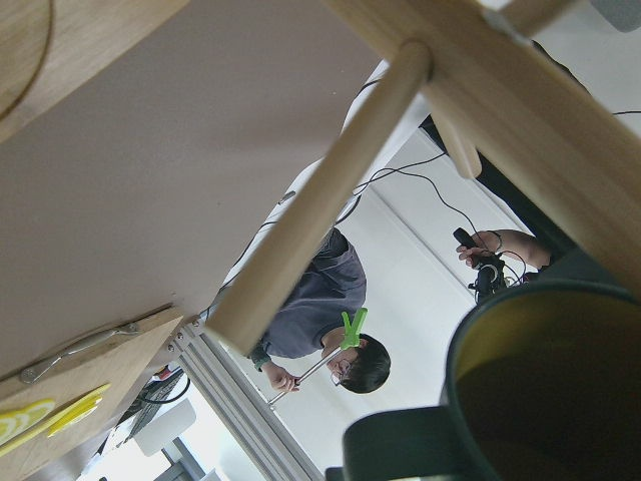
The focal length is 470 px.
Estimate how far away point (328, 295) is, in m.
1.735
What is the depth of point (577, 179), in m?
0.104
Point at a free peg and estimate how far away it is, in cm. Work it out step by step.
Position in the image: (322, 191)
Edges: (224, 342), (422, 45)
Size in the image = √((422 - 224)² + (342 - 45)²) = 357 px
Physical size ≈ 8.3 cm
Depth = focal length · physical size / size in the image = 470 · 8.3 / 357 = 10.9 cm
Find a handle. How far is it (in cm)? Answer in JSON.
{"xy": [400, 440], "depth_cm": 11.3}
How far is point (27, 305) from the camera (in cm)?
32.3
